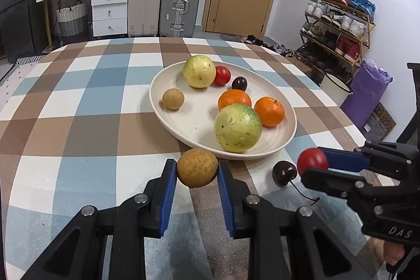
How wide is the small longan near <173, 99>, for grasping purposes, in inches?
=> ~1.2 in
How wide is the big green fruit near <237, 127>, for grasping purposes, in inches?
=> ~2.2 in
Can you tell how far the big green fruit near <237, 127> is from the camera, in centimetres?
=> ~18.8 cm
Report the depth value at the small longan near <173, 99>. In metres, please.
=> ~0.240 m
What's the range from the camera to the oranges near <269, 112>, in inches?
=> ~9.7 in
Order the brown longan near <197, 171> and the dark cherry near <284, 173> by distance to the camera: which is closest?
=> The brown longan
